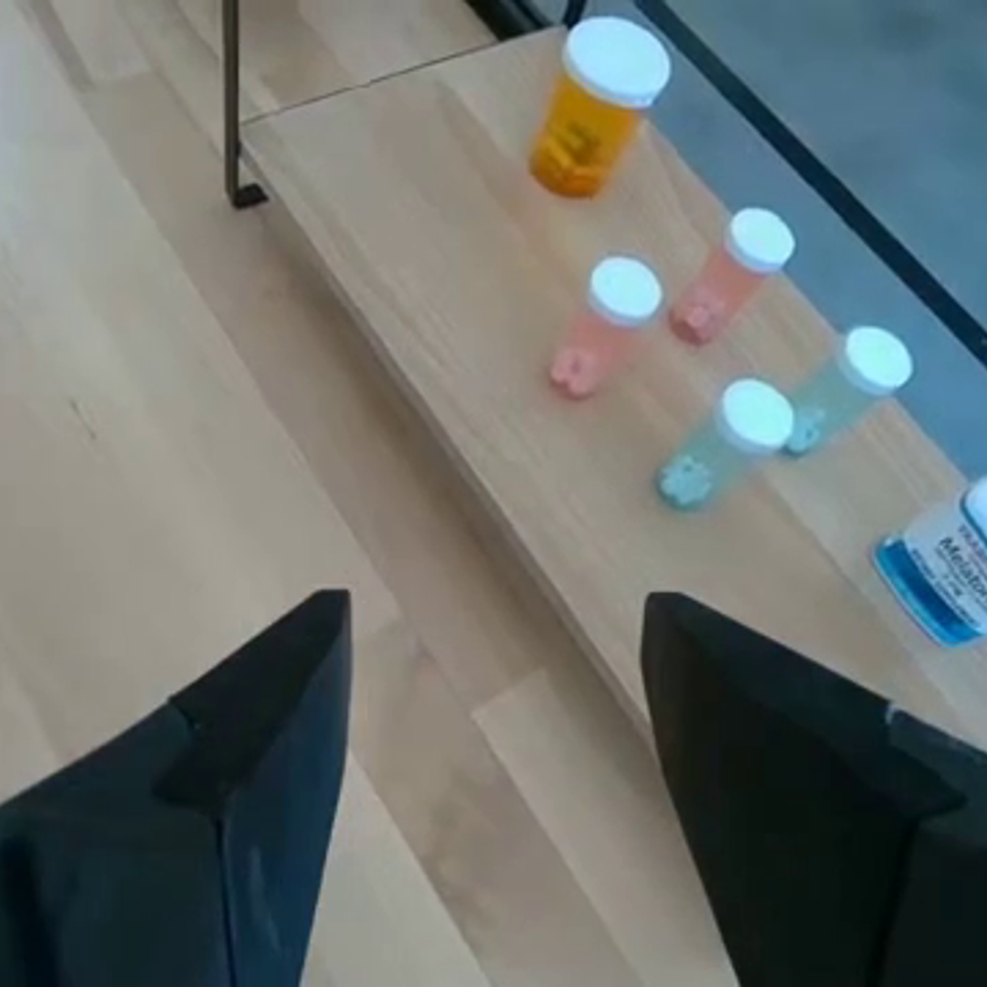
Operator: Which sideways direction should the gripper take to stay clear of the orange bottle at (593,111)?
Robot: left
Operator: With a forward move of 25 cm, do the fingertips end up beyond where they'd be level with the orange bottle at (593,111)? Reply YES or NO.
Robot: NO
